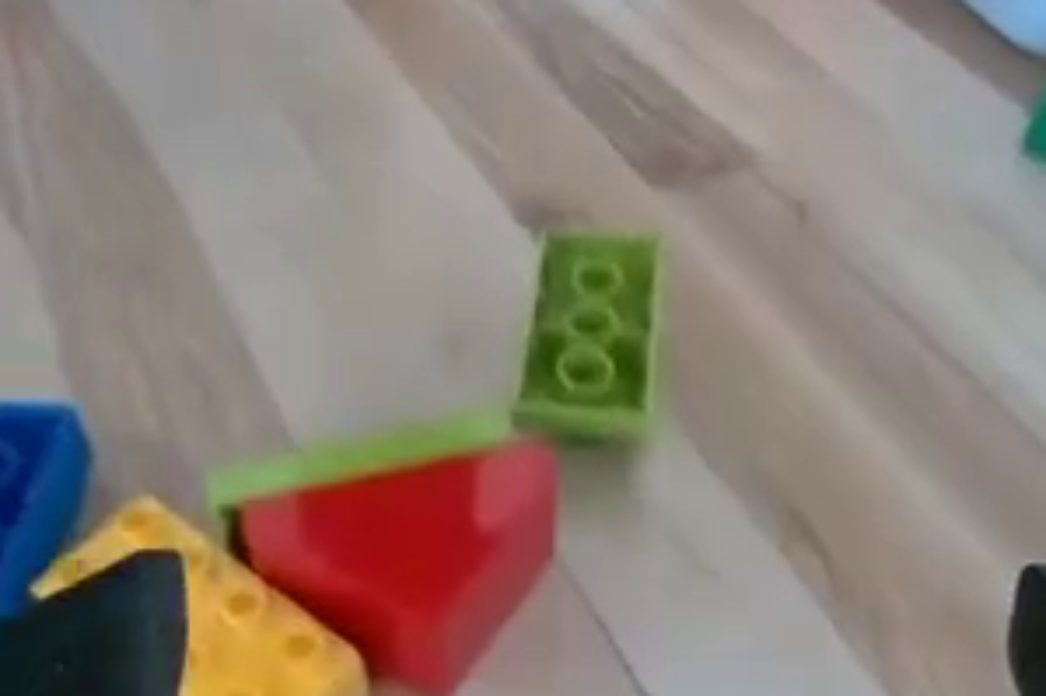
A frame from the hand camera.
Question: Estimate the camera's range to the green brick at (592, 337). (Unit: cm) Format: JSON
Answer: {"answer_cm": 27.3}

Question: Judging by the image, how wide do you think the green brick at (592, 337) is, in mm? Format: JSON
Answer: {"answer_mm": 30}

